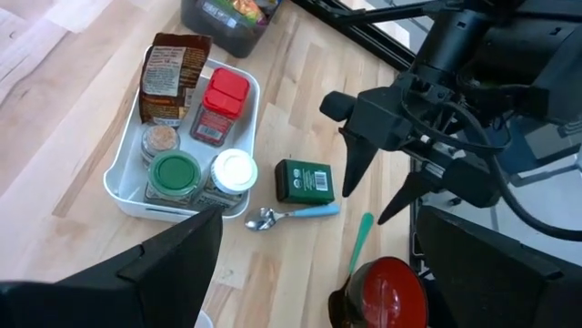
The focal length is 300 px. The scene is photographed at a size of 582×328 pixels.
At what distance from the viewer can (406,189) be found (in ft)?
0.922

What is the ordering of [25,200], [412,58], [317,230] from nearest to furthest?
[25,200] → [317,230] → [412,58]

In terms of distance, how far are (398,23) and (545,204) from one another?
2.777 metres

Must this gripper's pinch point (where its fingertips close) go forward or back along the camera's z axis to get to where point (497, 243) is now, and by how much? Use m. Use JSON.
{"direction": "back", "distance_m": 0.035}

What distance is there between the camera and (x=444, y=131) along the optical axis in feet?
0.852

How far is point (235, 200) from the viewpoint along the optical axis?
307 mm

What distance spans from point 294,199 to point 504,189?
25.6cm

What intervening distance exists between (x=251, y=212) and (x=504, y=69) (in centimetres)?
31.1

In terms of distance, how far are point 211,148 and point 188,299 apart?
1.106 feet

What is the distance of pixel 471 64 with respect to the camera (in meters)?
0.240

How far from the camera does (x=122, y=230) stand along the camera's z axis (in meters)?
0.322

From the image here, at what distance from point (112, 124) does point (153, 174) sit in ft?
0.518

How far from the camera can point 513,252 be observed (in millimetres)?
69

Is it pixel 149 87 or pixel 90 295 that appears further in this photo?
pixel 149 87

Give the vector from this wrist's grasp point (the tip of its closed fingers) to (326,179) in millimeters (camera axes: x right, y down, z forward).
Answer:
(38, 1, 333)

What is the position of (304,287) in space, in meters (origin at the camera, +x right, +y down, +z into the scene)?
(0.014, 0.162, 0.395)

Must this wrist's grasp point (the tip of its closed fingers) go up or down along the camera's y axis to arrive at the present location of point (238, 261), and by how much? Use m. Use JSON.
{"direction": "down", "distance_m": 0.099}

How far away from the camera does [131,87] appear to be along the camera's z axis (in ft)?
1.266

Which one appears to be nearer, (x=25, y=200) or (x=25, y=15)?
(x=25, y=200)

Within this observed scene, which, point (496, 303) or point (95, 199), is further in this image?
point (95, 199)

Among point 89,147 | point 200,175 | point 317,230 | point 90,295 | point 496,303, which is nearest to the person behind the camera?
point 90,295

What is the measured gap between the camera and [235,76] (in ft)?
1.193

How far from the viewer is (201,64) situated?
355mm

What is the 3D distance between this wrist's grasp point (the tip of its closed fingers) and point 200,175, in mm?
186

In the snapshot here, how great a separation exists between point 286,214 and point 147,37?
325mm

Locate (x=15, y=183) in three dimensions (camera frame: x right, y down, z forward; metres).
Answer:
(-0.280, 0.017, 0.294)

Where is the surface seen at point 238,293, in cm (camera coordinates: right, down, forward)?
(-6.6, 15.3, 35.4)
